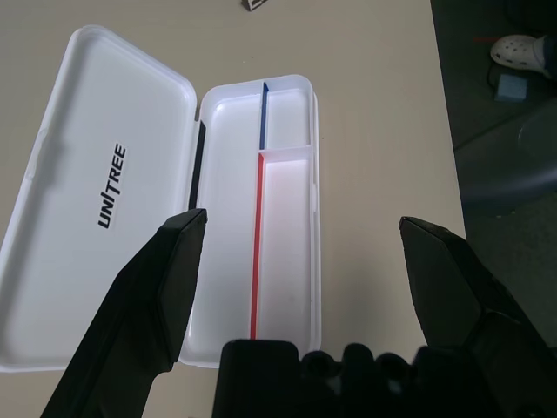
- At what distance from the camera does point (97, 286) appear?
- Around 18.6 cm.
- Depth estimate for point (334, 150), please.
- The camera is 23.9 cm from point (334, 150).
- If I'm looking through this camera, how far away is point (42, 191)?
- Around 17.4 cm.
